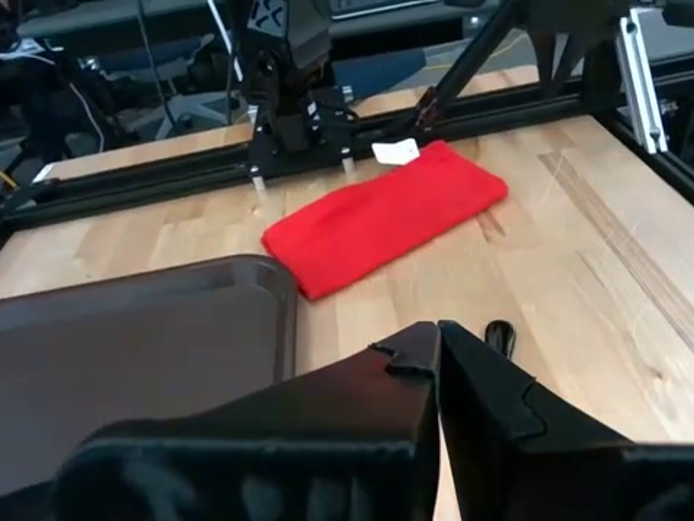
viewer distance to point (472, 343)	3.5 inches.
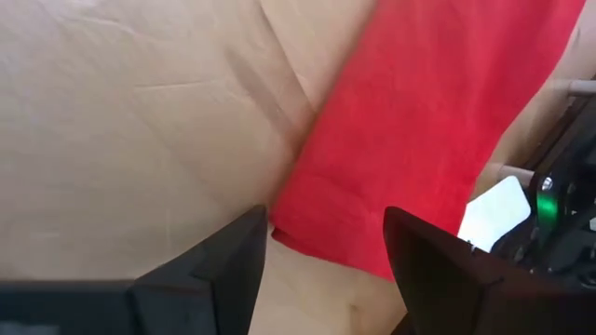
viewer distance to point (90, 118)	2.9 inches.
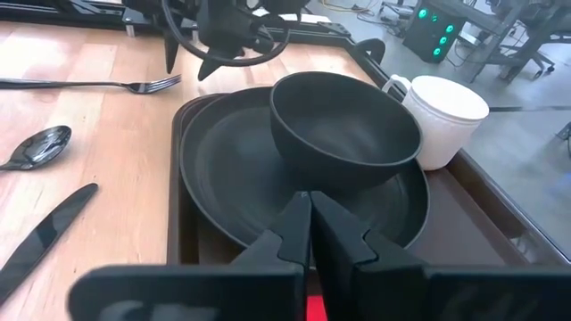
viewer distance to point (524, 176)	73.5 inches.
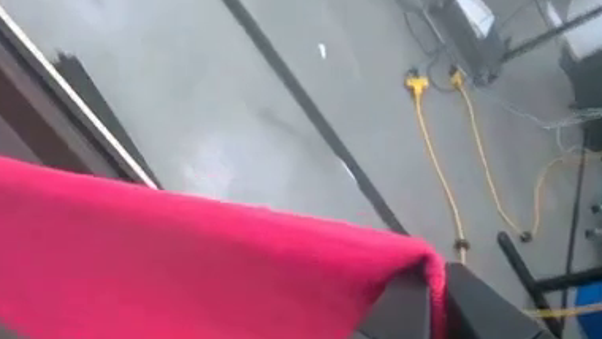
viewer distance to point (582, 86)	163.5 inches.
